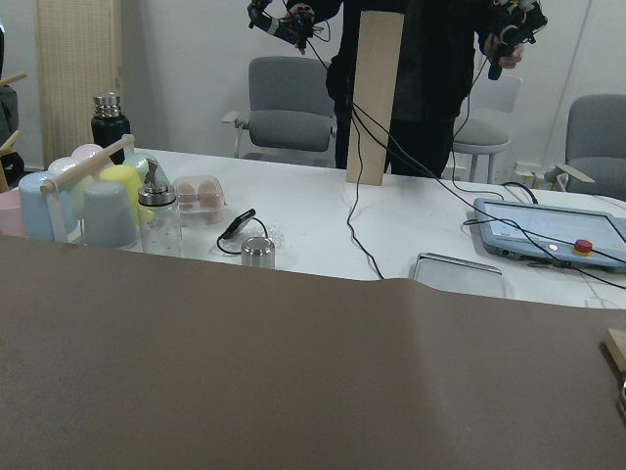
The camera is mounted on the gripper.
Prompt: Give me the range from the camera to the person at (x=422, y=70). Measure in mm. Just the number. (Use n/a if it's out of view.)
Response: 1255

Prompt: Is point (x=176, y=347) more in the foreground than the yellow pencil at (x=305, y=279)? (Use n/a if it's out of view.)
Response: n/a

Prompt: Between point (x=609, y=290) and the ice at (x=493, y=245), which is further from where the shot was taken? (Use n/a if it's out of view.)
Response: n/a

